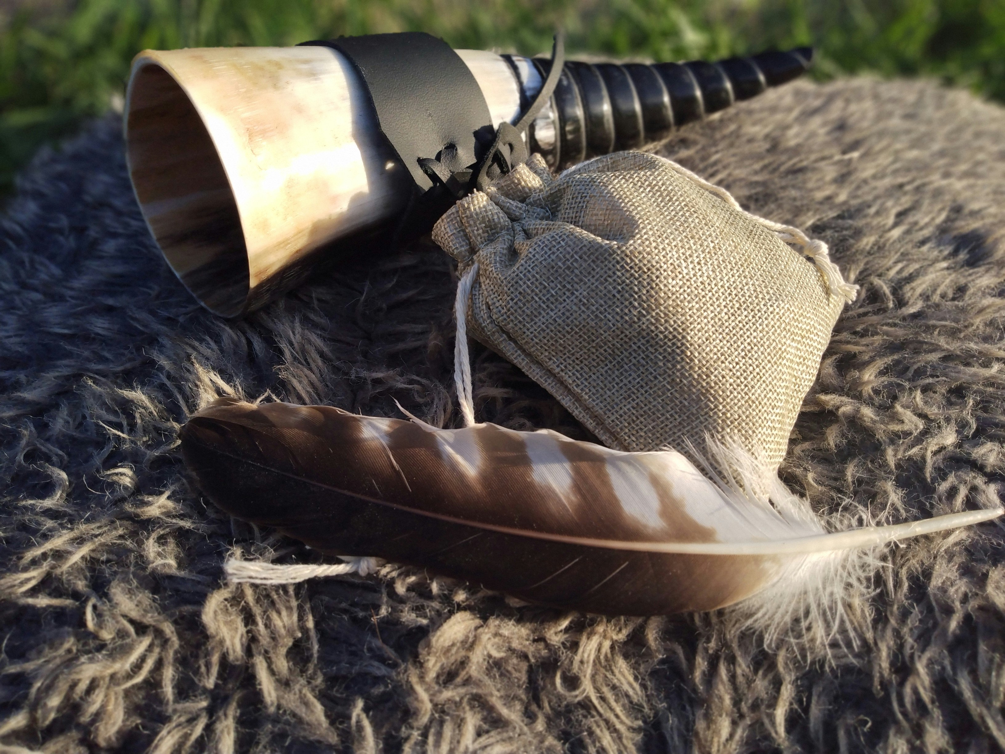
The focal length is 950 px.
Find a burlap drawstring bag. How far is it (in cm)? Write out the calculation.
Pixel: (644, 303)
Edge pixels: (433, 230), (819, 363)
Span in the image = √((819 − 433)² + (363 − 230)²) = 408 px
Real span ≈ 10.1 cm
Distance from the camera = focal length × real span / span in the image = 950 × 10.1 / 408 = 23.5 cm
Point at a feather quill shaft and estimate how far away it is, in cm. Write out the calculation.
Pixel: (513, 508)
Edge pixels: (187, 453), (995, 514)
Span in the image = √((995 − 187)² + (514 − 453)²) = 810 px
Real span ≈ 18.3 cm
Distance from the camera = focal length × real span / span in the image = 950 × 18.3 / 810 = 21.5 cm
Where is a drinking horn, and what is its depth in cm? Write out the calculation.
Pixel: (371, 143)
Edge pixels: (135, 183), (808, 62)
Span in the image = √((808 − 135)² + (183 − 62)²) = 684 px
Real span ≈ 18.9 cm
Distance from the camera = focal length × real span / span in the image = 950 × 18.9 / 684 = 26.2 cm
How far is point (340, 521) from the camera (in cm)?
21.5
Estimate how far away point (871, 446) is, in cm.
23.9
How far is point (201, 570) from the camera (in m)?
0.219
